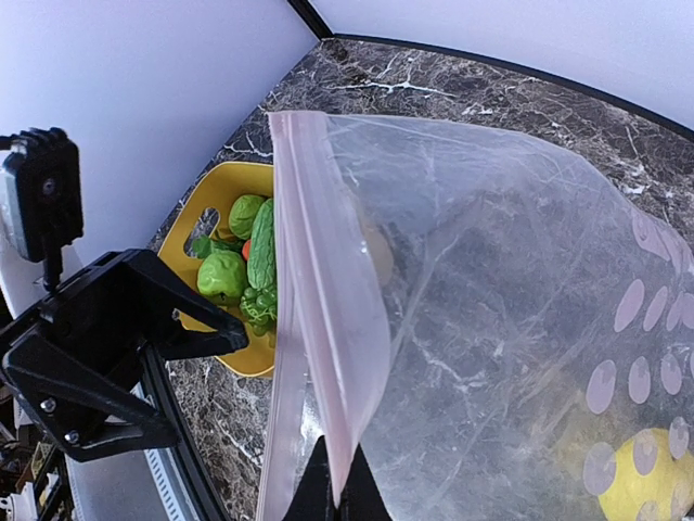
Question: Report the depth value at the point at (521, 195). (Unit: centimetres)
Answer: 36.0 centimetres

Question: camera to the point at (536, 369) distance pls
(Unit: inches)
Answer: 11.5 inches

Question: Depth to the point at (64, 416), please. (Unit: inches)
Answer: 5.0 inches

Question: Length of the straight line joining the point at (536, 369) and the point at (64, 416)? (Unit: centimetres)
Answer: 34.6 centimetres

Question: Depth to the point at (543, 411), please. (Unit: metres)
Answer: 0.273 metres

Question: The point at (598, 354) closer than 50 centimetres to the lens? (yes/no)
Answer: yes

